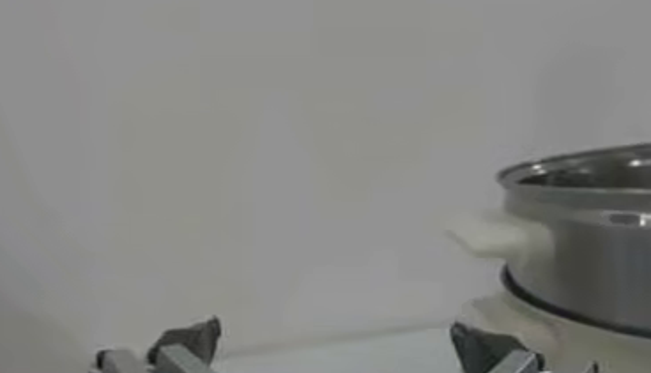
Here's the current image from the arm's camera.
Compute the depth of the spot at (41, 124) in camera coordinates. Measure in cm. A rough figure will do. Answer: Approx. 67cm
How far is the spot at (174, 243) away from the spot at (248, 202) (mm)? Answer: Approx. 104mm
